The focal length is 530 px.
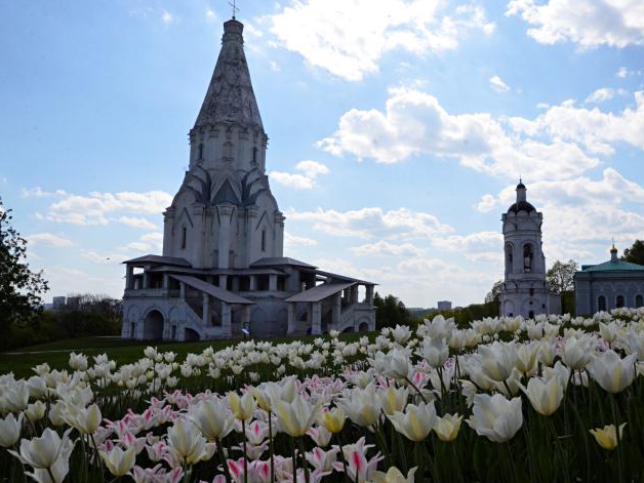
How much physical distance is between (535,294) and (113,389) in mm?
49954

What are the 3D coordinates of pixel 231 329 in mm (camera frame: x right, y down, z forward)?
(-6915, 6737, 40902)

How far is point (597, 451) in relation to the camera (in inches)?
93.6

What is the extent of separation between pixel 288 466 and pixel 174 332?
140 ft

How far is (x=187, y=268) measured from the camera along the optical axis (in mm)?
47171

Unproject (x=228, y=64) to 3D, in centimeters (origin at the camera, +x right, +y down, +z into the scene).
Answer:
(-903, -1713, 5117)

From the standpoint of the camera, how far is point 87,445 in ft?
10.7

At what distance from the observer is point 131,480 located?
3171 millimetres

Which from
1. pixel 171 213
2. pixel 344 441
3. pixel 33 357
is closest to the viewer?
pixel 344 441

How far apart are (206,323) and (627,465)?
4042cm

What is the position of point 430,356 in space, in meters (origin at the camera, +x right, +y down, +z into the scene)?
(0.68, 0.72, 3.27)

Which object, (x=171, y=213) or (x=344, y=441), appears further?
(x=171, y=213)

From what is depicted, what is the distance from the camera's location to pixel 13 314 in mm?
31257

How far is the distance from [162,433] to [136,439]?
1.69 meters

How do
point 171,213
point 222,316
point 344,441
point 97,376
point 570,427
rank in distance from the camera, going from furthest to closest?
point 171,213, point 222,316, point 97,376, point 344,441, point 570,427

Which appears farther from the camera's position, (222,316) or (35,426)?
(222,316)

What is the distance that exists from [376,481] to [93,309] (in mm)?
72742

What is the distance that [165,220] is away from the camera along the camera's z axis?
5016 centimetres

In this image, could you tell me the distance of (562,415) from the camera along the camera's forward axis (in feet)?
11.0

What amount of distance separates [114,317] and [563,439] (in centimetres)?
7011

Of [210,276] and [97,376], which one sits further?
[210,276]

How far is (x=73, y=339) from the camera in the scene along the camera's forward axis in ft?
156

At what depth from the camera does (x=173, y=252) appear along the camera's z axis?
49.4m
